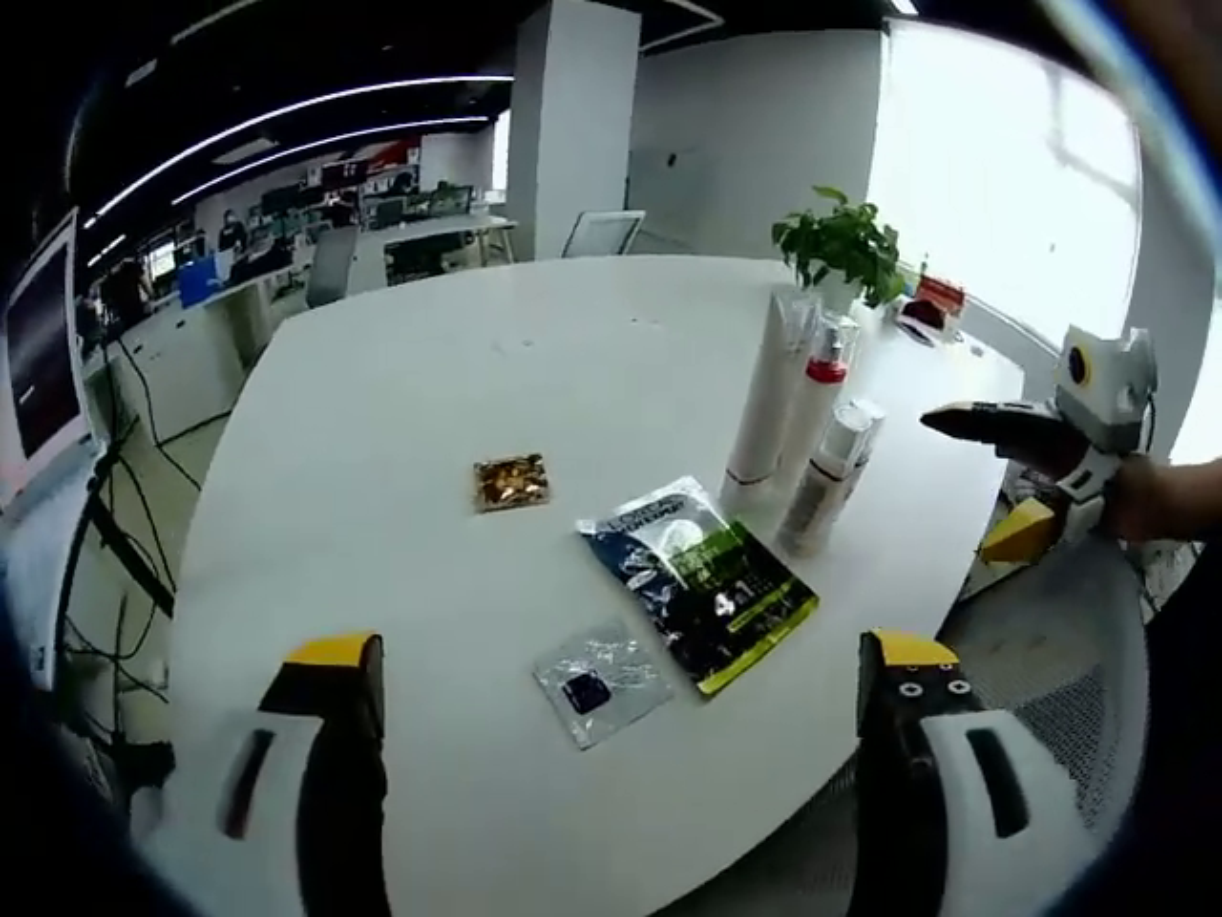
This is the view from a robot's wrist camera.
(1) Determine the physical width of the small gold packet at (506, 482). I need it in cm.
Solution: About 6.4 cm
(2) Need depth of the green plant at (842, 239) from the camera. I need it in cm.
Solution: About 78.9 cm
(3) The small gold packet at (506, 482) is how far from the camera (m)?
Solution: About 0.343 m
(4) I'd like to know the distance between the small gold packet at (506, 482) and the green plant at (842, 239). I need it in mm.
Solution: About 972 mm
